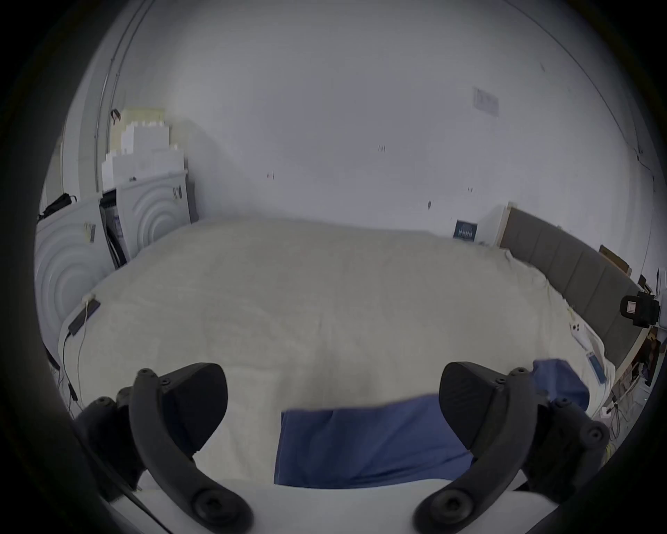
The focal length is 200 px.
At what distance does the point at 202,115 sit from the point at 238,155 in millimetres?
464

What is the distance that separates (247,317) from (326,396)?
0.244 metres

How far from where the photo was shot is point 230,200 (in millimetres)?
1158

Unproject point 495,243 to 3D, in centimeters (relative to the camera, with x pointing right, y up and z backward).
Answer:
(116.3, 17.2, -110.8)

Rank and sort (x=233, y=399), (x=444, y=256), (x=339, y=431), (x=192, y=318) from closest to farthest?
1. (x=339, y=431)
2. (x=233, y=399)
3. (x=192, y=318)
4. (x=444, y=256)

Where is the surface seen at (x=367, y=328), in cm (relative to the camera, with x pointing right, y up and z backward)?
(7.2, -13.3, -41.2)

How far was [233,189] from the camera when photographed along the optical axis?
112.3 cm

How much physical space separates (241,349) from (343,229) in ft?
2.618

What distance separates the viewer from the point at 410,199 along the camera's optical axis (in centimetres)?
107.3

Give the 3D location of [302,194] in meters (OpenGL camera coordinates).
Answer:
(-0.188, 0.435, -1.116)

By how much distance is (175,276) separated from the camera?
501 mm

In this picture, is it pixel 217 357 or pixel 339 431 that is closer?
pixel 339 431

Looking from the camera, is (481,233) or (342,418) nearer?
(342,418)

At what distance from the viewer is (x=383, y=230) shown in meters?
1.072

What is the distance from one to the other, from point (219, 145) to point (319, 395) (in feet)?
4.691

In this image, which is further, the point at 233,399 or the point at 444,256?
the point at 444,256

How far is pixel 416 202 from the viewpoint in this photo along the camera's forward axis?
1.079 metres

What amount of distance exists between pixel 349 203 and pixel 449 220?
2.134ft

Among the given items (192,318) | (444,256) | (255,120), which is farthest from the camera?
(255,120)

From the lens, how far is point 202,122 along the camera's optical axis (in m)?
0.897

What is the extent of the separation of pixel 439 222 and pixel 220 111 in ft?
5.261

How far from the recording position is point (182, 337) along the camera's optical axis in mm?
322

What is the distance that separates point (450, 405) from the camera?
0.066 m
